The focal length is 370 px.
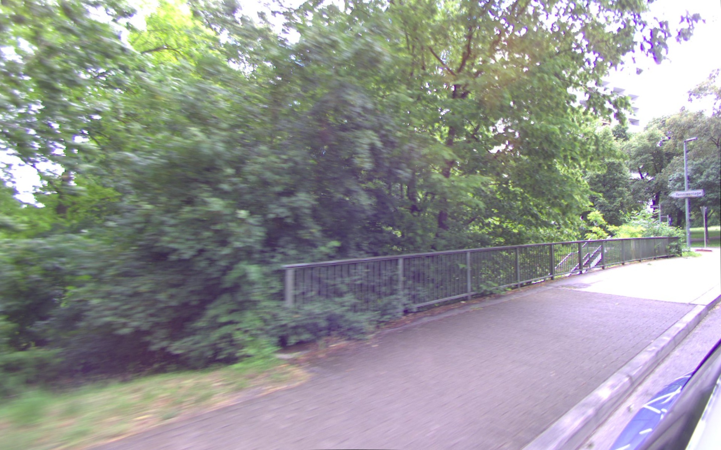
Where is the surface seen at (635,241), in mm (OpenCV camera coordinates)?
(10849, 765, 14475)

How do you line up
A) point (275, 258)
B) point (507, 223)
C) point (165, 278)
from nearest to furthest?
point (275, 258), point (165, 278), point (507, 223)

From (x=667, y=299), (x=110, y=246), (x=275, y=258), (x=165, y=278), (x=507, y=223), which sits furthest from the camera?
(x=507, y=223)

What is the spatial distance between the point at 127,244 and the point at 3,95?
8.78 ft

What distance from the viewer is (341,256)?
5.82 m

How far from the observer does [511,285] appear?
29.5ft

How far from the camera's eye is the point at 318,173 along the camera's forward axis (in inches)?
216

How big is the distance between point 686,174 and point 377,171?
42910mm

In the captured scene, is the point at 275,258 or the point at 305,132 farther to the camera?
the point at 305,132

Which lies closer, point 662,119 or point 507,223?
point 507,223

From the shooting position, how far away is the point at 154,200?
5.06m

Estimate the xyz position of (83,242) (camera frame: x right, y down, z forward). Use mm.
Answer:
(-4429, 332, 6068)

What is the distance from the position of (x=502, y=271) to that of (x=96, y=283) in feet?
24.7

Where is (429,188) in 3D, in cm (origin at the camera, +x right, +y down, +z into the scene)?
(126, -52, 636)

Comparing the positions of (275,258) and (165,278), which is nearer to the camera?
(275,258)

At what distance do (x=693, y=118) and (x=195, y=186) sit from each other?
47.0 m

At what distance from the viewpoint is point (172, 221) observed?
4549 mm

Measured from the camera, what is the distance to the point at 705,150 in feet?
124

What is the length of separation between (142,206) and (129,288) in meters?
1.32

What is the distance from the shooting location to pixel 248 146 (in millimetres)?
6079

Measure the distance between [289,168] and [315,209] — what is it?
984 millimetres

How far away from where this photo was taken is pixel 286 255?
497 cm

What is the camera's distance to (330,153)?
5421mm
